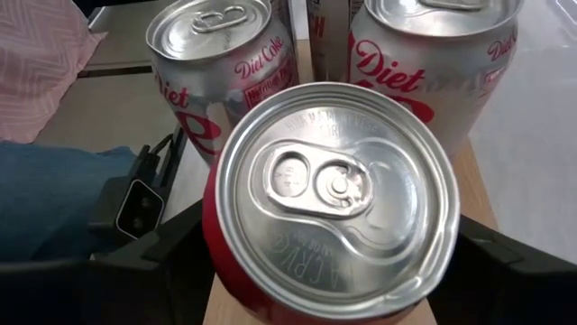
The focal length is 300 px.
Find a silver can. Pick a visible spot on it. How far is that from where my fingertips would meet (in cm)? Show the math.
Where the fingertips would meet: at (314, 212), depth ≈ 10.9 cm
Silver can: at (225, 62), depth ≈ 11.1 cm
Forward = object depth − fingertip depth = 11.1 − 10.9 = 0.2 cm
Right of the fingertips ≈ -3.3 cm
Down from the fingertips ≈ -5.6 cm
Distance = √(forward² + right² + down²) = √(0.2² + (-3.3)² + (-5.6)²) = 6.5 cm
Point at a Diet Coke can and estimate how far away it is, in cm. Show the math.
Location: (331, 208)
Opposite edges: (204, 203), (458, 203)
Span in the image = 458 − 204 = 254 px
Physical span ≈ 6.2 cm
Depth = focal length × physical span ÷ span in the image = 300 × 6.2 ÷ 254 = 7.3 cm
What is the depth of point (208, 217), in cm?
7.4
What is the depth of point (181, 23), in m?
0.126
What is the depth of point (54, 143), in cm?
144.4
